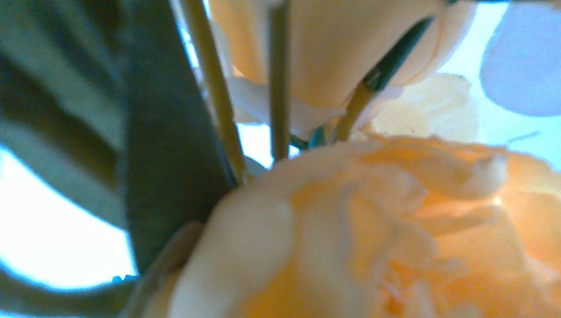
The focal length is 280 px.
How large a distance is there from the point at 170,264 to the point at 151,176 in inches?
0.84

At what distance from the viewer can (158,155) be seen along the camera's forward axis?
0.215 ft

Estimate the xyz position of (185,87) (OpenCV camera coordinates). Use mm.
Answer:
(-22, -17, 65)

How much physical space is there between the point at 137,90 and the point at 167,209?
0.092 feet

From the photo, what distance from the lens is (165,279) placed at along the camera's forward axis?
0.066 m

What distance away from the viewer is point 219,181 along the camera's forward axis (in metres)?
0.074

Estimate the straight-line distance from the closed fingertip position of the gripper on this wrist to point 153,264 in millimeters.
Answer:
44

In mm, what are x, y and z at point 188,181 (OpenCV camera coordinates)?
(-23, 5, 70)

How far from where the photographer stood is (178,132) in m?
0.066

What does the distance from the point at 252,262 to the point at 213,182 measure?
0.023 metres

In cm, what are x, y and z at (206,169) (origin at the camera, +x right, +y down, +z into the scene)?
(-1.9, 0.2, 7.1)

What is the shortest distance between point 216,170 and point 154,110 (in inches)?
0.80

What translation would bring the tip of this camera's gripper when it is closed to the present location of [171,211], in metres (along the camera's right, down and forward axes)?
(-0.029, -0.022, -0.026)

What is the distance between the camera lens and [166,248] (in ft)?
0.226

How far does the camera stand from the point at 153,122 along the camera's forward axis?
6.4cm

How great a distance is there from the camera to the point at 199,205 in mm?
72

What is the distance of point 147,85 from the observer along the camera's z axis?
6.3cm

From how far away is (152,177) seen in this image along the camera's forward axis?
2.60 inches
